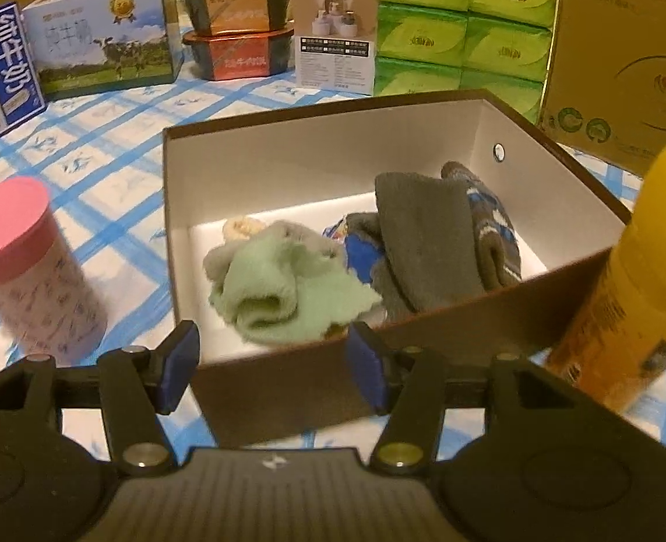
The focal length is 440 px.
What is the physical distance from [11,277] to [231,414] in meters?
0.173

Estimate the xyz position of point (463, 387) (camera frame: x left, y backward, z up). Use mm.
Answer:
(-30, -93, -26)

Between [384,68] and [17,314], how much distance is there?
0.568 metres

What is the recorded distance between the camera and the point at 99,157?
1.714ft

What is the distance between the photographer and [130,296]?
0.363 metres

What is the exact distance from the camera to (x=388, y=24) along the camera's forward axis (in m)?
0.548

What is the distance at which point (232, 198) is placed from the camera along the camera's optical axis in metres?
0.421

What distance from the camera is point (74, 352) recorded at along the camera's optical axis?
305 mm

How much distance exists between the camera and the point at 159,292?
369 millimetres

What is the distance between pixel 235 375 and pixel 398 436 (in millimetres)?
148

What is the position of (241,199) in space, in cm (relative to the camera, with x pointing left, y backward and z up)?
(9.2, -42.7, 7.1)

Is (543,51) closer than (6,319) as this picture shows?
No

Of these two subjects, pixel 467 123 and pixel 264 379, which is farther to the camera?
pixel 467 123

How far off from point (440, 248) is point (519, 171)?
0.151 m

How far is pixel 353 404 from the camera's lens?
0.271 meters

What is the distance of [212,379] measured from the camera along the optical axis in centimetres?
20.1

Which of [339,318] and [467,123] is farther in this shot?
[467,123]

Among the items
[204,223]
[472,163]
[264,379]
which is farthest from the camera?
[472,163]

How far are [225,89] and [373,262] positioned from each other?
0.454m

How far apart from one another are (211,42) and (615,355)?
720 mm

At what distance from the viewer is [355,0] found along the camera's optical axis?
55.7cm

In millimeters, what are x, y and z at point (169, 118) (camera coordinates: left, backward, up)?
(245, -599, 230)

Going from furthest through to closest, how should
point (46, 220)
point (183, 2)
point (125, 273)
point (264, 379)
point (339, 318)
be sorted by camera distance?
point (183, 2) → point (125, 273) → point (339, 318) → point (46, 220) → point (264, 379)
